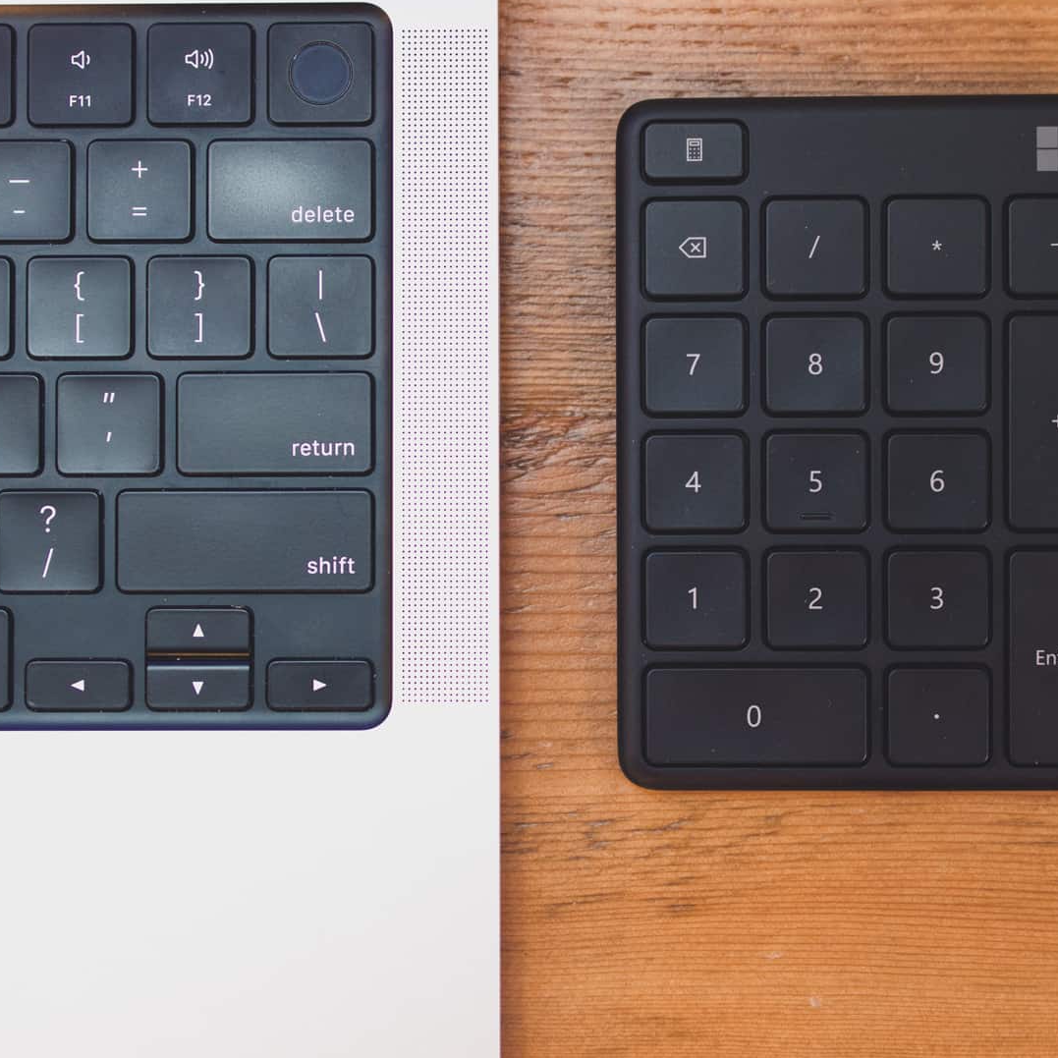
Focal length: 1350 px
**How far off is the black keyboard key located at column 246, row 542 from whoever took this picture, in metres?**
The depth is 0.214 m.

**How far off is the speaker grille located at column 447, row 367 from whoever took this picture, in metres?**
The depth is 0.216 m.

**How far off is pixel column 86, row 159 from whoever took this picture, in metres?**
The depth is 0.216 m.

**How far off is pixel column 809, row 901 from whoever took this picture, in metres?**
The depth is 0.225 m.

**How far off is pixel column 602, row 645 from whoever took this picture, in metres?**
The depth is 0.227 m.

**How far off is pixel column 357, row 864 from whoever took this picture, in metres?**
The depth is 0.212 m.

